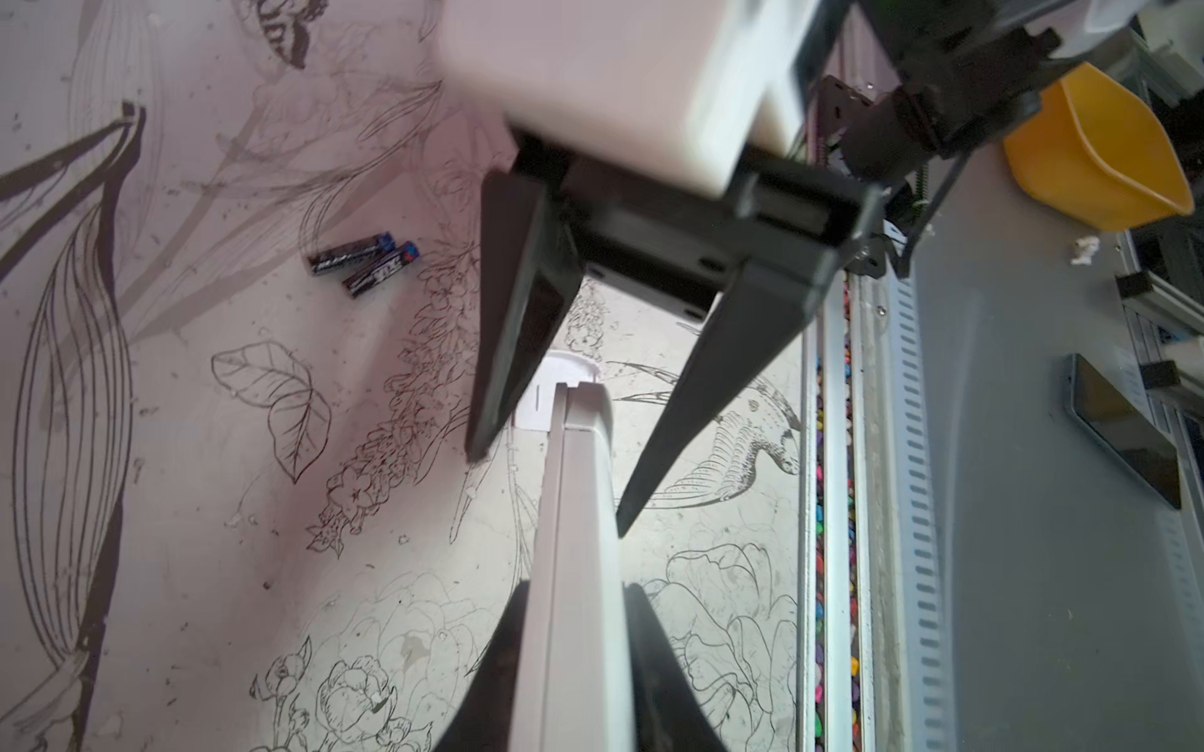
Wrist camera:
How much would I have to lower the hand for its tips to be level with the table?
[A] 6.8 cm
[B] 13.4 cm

[B]

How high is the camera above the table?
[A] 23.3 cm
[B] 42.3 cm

[A]

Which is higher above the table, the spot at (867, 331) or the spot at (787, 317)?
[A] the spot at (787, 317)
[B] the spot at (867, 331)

[A]

